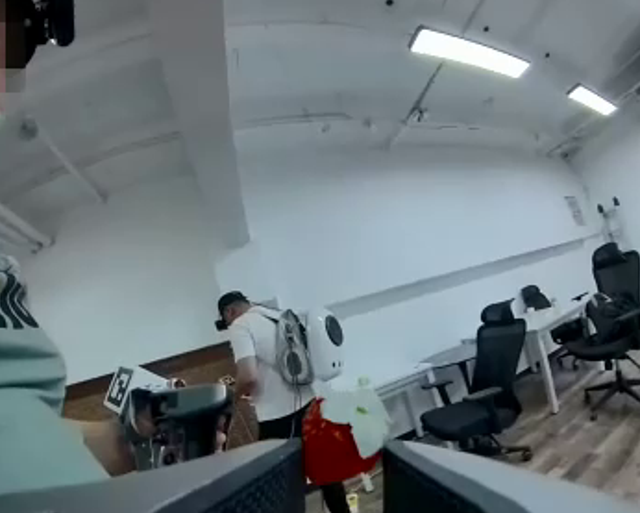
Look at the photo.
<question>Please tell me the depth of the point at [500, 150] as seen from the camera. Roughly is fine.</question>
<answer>Roughly 355 centimeters from the viewpoint.</answer>
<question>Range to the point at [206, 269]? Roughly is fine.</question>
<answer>I'd say 239 centimeters.</answer>
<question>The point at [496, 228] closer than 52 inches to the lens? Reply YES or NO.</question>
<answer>NO.</answer>
